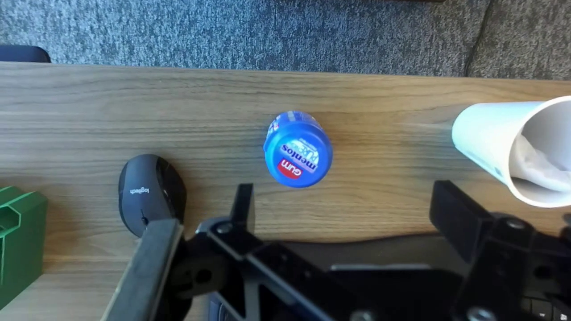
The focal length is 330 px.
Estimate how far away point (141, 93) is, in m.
0.346
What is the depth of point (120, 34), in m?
1.027
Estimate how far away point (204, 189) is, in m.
0.373
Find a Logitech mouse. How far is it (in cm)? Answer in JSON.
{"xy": [151, 184], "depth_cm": 33.7}
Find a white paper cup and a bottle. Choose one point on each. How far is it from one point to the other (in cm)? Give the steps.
White paper cup: pixel (488, 125), depth ≈ 28.6 cm
Bottle: pixel (298, 150), depth ≈ 25.7 cm
Offset in the image plane ≈ 16.9 cm
Depth offset = 28.6 - 25.7 = 2.9 cm
Straight-line distance = √(offset in the image plane² + depth offset²) = √(16.9² + 2.9²) = 17.1 cm
